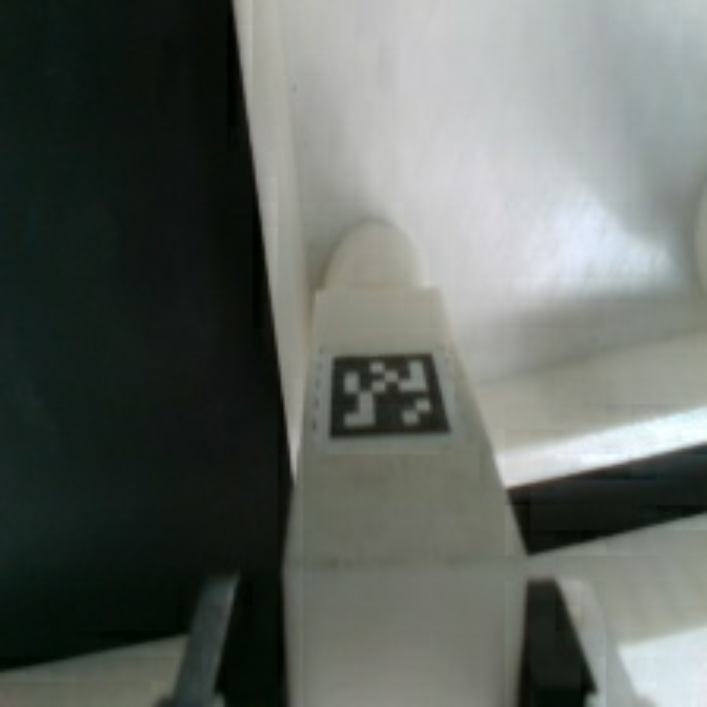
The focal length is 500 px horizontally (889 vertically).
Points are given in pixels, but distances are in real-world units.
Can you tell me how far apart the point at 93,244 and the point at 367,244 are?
0.277 ft

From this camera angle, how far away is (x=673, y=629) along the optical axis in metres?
0.16

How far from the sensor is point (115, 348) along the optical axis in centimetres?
16.2

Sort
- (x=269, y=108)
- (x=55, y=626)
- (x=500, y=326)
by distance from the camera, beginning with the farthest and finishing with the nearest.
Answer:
(x=55, y=626), (x=500, y=326), (x=269, y=108)

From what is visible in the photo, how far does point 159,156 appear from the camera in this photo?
148 millimetres

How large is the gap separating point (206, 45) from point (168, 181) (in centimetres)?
2.6

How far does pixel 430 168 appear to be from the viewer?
0.491 feet

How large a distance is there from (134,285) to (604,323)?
0.15 m

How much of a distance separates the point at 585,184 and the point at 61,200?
0.520 ft

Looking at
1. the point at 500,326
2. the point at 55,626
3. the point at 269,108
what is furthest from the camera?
the point at 55,626

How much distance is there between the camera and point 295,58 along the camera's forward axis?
14.2cm

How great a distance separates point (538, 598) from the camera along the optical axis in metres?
0.08

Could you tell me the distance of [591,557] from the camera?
6.99 inches

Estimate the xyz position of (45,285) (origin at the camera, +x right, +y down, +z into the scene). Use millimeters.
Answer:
(-98, -11, 156)

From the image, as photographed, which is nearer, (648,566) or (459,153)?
(459,153)

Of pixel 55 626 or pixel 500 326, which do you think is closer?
pixel 500 326

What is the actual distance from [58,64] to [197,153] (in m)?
0.04

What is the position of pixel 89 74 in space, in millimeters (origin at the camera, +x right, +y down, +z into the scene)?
(-76, -44, 143)

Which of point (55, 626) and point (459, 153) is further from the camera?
point (55, 626)

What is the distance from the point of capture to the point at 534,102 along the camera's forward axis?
0.479 feet

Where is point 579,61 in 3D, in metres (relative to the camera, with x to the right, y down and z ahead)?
(0.063, -0.046, 0.144)

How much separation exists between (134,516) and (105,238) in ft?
0.19

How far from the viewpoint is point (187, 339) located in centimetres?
16.2
